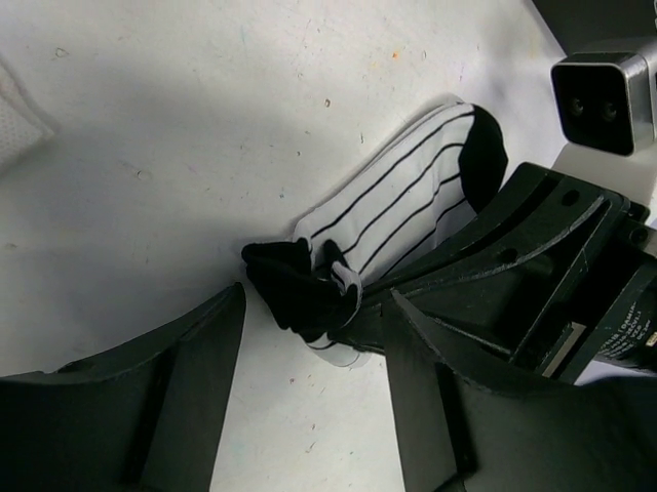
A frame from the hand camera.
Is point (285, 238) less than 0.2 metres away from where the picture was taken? yes
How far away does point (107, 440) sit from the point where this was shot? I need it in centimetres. about 6.0 centimetres
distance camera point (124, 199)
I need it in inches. about 4.5 inches
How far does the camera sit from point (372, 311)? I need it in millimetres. about 168 millimetres
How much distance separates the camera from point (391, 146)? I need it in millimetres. about 190 millimetres
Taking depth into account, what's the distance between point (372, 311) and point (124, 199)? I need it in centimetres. about 10.2 centimetres
